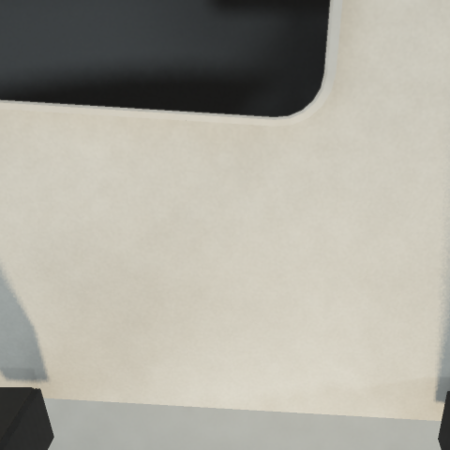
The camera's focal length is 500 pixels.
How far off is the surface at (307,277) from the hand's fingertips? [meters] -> About 0.037 m.
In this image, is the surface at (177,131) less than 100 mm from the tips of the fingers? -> yes
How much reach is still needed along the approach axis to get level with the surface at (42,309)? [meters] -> 0.007 m along the approach axis.
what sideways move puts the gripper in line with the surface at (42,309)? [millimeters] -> 46 mm to the left, approximately.
